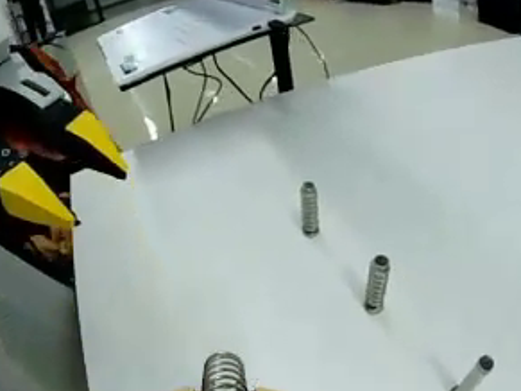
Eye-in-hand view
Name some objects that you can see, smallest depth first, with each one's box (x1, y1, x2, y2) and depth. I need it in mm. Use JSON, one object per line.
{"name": "metal bolt", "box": [363, 255, 390, 314], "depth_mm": 248}
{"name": "metal bolt", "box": [301, 181, 319, 237], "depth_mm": 325}

